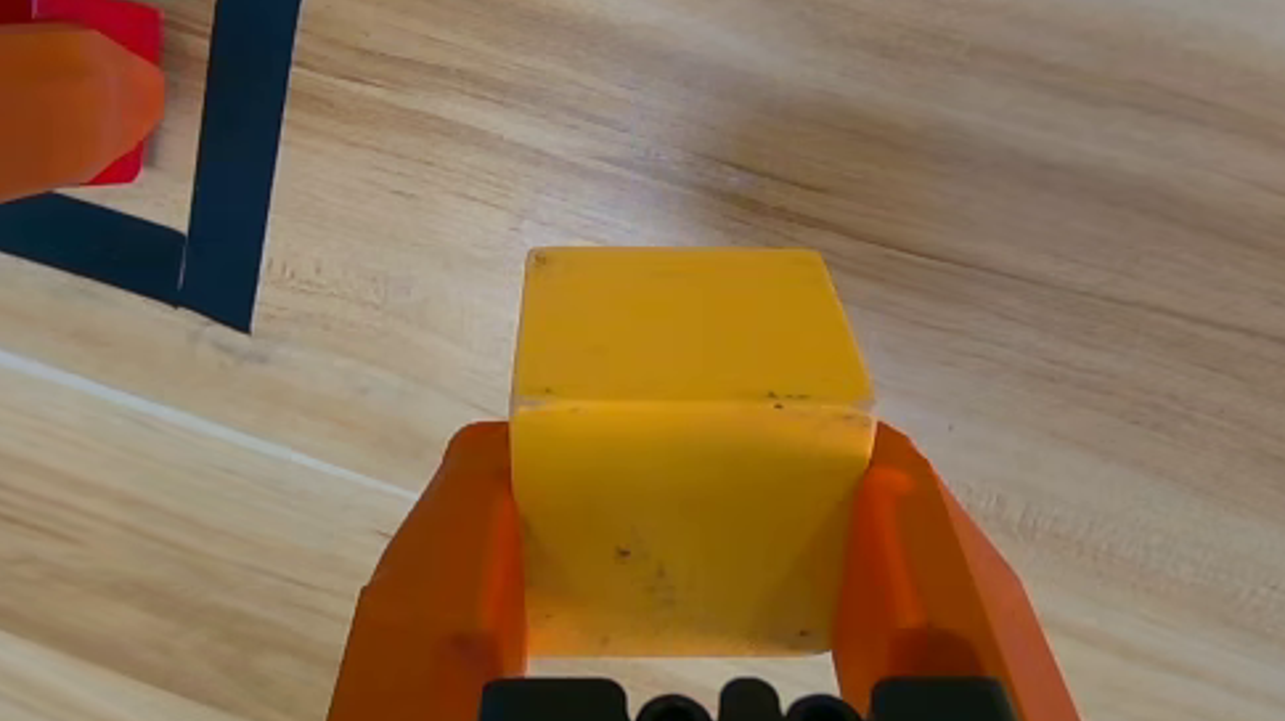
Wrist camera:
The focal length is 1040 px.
(1) How wide do my fingers need to spread to hold the plain matte yellow cube near (692,388), in centimetres?
Solution: 4.1 cm
